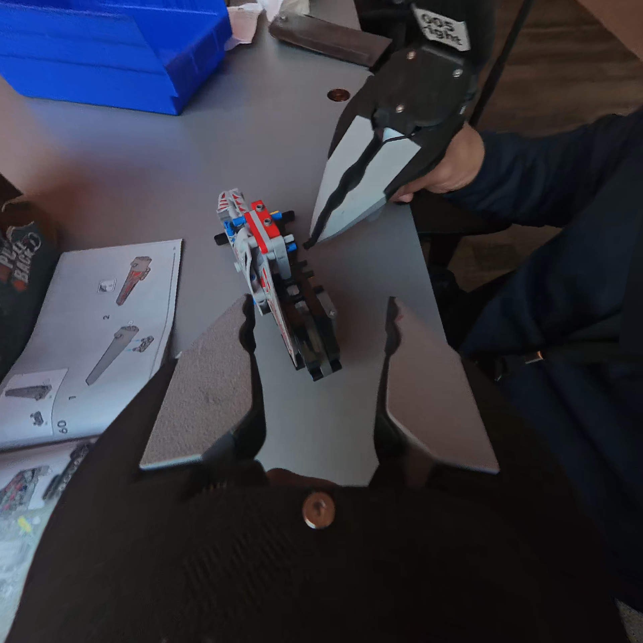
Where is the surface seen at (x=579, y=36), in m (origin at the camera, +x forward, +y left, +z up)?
(2.151, -2.058, 2.274)

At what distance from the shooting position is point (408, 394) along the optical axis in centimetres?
7.8

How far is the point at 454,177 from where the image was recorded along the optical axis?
0.812 feet

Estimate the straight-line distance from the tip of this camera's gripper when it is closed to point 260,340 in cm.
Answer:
11.1

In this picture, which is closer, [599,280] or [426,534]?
[426,534]

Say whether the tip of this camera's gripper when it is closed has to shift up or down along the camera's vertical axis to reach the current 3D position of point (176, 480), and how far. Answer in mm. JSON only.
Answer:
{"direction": "down", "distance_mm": 49}

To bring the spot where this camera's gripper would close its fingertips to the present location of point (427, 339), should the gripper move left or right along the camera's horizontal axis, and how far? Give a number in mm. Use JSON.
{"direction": "right", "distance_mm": 39}

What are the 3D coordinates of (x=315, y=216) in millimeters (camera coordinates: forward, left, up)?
(229, 5, 89)

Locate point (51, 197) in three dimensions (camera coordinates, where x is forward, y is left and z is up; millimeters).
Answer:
(323, 324, 149)

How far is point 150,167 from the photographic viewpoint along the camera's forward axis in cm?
34.6

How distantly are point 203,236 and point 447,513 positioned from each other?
1.039ft

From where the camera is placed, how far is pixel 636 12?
6.751 feet

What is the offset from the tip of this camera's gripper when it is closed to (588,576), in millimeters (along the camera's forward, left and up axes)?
(-107, -45, -58)

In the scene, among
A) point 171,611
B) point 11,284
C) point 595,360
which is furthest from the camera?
point 11,284

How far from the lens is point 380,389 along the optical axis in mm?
79

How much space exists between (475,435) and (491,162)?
299mm

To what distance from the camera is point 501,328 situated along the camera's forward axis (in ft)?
0.88

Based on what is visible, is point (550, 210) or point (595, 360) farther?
point (550, 210)

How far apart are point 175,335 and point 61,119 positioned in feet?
1.38

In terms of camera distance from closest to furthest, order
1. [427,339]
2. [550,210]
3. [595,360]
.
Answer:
[427,339]
[595,360]
[550,210]

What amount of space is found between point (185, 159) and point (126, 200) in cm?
9.2

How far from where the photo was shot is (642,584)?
0.18m

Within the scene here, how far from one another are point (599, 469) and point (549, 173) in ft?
0.89

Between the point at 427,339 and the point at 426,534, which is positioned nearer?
the point at 426,534

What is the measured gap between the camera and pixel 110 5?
44.5 cm

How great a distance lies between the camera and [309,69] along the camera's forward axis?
1.478 feet

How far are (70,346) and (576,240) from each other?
447mm
